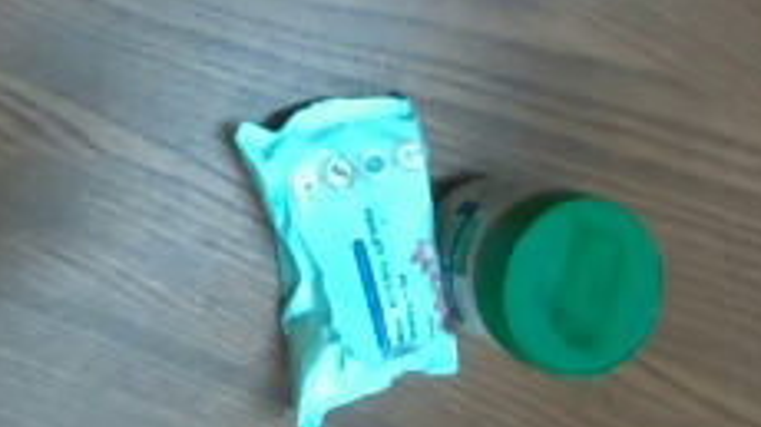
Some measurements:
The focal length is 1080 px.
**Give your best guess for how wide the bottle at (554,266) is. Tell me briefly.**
I'd estimate 8.1 centimeters.

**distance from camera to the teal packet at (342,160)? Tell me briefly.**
Looks like 42.3 centimeters.

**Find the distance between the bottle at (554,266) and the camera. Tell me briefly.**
About 38.1 centimeters.

